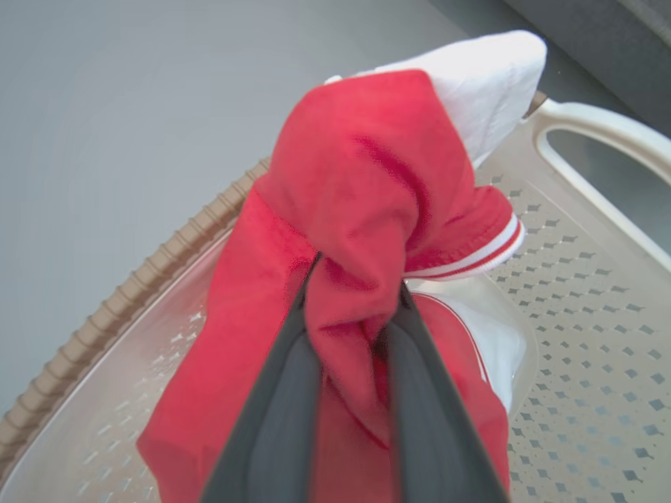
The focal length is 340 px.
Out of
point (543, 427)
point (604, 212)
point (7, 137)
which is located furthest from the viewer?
point (7, 137)

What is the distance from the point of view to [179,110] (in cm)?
30.8

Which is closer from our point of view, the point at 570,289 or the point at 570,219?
the point at 570,219

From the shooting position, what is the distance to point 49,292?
0.28 m

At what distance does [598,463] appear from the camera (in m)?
0.19

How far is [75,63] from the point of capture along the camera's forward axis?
1.019 feet

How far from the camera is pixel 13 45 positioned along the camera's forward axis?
311mm

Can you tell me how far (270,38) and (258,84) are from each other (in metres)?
0.05

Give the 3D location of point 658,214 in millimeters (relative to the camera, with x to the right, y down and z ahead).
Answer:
(318, -36, 317)

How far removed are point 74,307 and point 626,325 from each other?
39.2cm

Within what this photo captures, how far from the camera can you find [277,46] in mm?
323

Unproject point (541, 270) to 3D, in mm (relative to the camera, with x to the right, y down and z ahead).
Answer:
(137, 13, 223)

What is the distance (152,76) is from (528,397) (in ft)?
1.41

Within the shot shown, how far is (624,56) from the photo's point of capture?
8.99 inches

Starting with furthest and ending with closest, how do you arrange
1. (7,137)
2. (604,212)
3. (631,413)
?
(7,137), (631,413), (604,212)

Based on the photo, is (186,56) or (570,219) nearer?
(570,219)

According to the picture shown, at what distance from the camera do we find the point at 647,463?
171 millimetres

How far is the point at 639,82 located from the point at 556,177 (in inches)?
6.51

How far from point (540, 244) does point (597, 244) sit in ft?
0.11

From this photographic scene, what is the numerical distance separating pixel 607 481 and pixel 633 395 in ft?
0.17

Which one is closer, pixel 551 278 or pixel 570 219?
pixel 570 219

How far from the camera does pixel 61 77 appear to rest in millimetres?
308

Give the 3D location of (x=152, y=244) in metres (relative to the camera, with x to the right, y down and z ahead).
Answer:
(-0.153, -0.006, 0.289)
